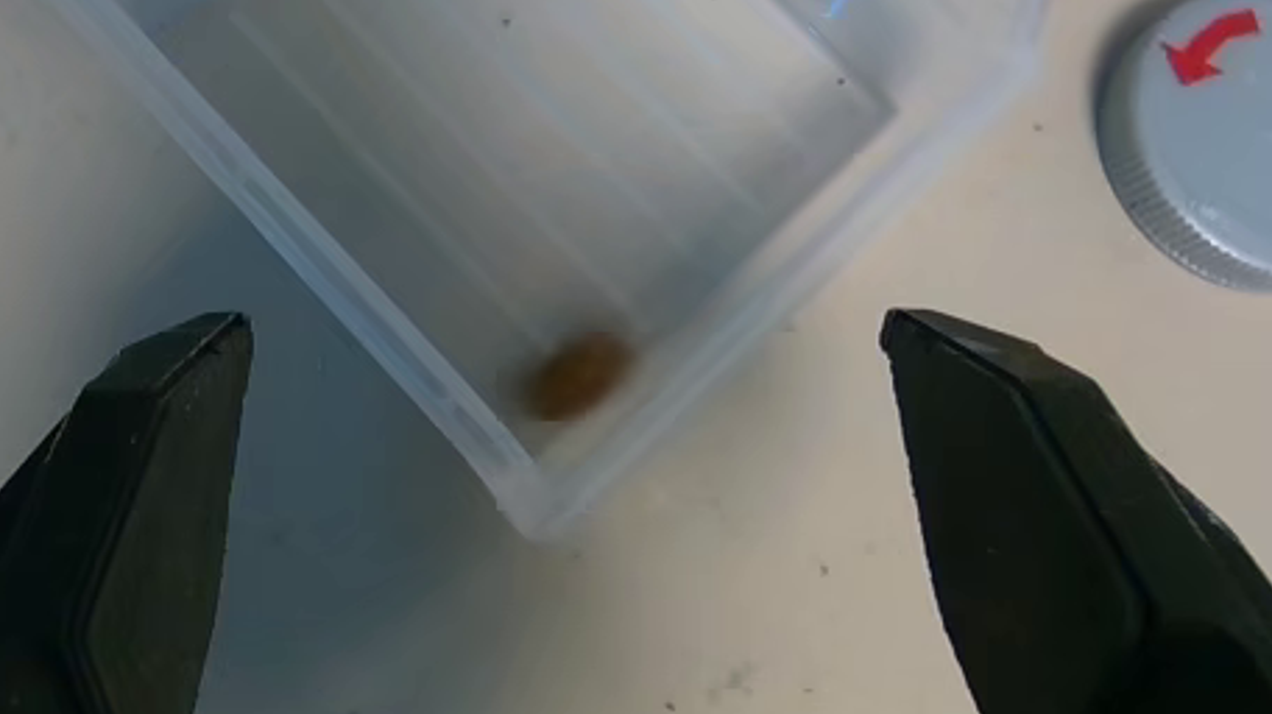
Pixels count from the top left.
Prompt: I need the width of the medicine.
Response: 0.4 inches.

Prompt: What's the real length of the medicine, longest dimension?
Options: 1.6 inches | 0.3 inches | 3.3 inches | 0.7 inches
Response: 0.7 inches

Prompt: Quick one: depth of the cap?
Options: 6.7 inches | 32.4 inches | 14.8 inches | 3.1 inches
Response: 6.7 inches

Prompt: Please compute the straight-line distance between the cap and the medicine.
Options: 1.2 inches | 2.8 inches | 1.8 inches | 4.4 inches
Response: 4.4 inches

